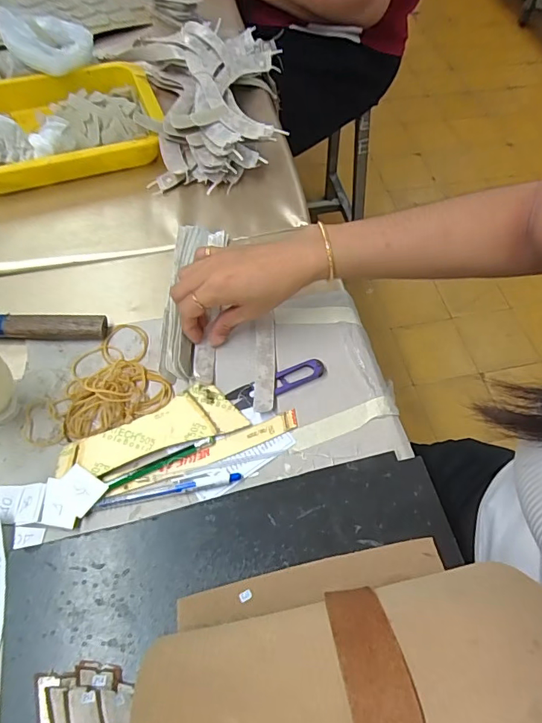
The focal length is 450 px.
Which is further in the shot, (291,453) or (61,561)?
(291,453)

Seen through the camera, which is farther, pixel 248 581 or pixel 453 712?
pixel 248 581

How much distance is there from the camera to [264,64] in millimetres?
671

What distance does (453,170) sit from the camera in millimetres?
1798

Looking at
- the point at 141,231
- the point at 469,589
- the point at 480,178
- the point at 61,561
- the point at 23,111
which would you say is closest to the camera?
the point at 469,589

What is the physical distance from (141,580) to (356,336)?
28.6cm

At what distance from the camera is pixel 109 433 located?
396 millimetres

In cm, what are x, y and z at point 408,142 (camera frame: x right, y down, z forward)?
(55.2, -87.6, 182.8)

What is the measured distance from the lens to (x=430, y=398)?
1217 mm

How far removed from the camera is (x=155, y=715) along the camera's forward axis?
16.6 centimetres

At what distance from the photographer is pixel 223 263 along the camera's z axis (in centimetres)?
40.1

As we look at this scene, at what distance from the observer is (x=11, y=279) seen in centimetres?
50.1

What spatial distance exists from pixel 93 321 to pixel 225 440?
0.581 ft

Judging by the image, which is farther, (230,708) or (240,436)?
(240,436)

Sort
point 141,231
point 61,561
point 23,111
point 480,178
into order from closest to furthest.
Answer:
point 61,561 → point 141,231 → point 23,111 → point 480,178

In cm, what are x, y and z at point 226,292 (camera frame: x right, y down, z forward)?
(-3.8, -5.9, 39.5)

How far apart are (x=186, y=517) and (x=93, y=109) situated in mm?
550

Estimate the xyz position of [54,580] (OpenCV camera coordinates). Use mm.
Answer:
(-143, 145, 301)

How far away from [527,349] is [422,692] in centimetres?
132.9

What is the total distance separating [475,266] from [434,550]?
0.240m

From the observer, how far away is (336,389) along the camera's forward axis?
42.4 cm

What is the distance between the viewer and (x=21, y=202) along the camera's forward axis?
22.08 inches

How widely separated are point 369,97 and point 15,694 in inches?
44.49
